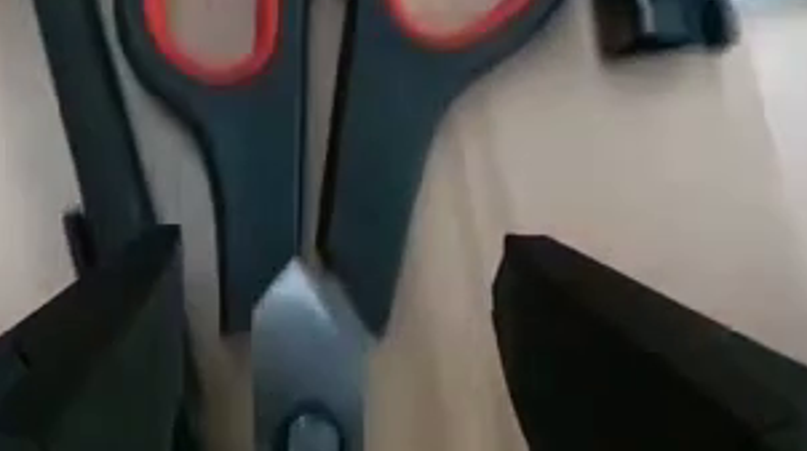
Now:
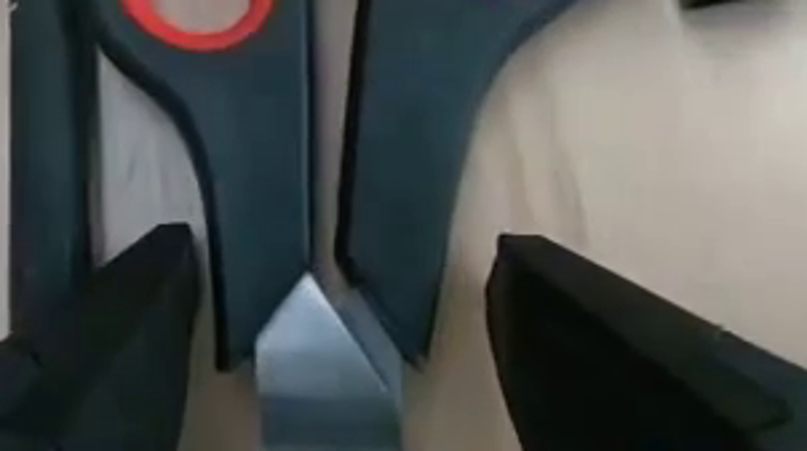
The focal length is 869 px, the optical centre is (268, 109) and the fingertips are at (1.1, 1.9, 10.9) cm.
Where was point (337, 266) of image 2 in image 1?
[319, 259]
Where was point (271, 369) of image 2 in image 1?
[262, 332]
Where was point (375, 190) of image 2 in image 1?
[350, 200]
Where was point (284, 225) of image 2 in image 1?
[277, 227]
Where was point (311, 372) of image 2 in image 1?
[293, 336]
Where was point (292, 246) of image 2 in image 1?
[283, 243]
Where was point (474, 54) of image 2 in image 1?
[433, 92]
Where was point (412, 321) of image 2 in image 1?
[375, 305]
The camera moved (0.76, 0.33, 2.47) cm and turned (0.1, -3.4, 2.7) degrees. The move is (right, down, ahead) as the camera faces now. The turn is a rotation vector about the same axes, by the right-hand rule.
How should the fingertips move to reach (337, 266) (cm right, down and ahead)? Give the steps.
Same point in image 1: (319, 259)
Lens distortion: small
Without the rotation = (319, 259) rotated by (-0.1, 3.4, -2.7) degrees = (378, 258)
Parallax in x = 378 - 337 = 41 px
Pixels from centre = 378 - 268 = 110 px
Depth = (focal length × move right - pixels from centre × move ahead) / parallax = (869 × 0.76 - 110 × 2.47) / 41 = (660.44 - 271.7) / 41 = 388.74 / 41 = 9.5 cm
Right of the camera = (x - centre x) × depth / focal length = (337 - 268) × 9.5 / 869 = 0.8 cm
Down from the camera = (y - centre y) × depth / focal length = (266 - 109) × 9.5 / 869 = 1.7 cm
Offset = (right, down, depth) - fingertips = (0.8, 1.7, 9.5) - (1.1, 1.9, 10.9) = (-0.3, -0.2, -1.4) cm
Would closing now pinch that exact spot? yes
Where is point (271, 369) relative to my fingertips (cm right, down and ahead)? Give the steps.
Same point in image 1: (262, 332)
Lens distortion: small
Without the rotation = (262, 332) rotated by (-0.1, 3.4, -2.7) degrees = (324, 333)
Parallax in x = 324 - 271 = 53 px
Pixels from centre = 324 - 268 = 56 px
Depth = (focal length × move right - pixels from centre × move ahead) / parallax = (869 × 0.76 - 56 × 2.47) / 53 = (660.44 - 138.32) / 53 = 522.12 / 53 = 9.9 cm
Right of the camera = (x - centre x) × depth / focal length = (271 - 268) × 9.9 / 869 = 0.0 cm
Down from the camera = (y - centre y) × depth / focal length = (369 - 109) × 9.9 / 869 = 3.0 cm
Offset = (right, down, depth) - fingertips = (0.0, 3.0, 9.9) - (1.1, 1.9, 10.9) = (-1.1, 1.1, -1.0) cm
Would closing now pinch that exact spot? yes
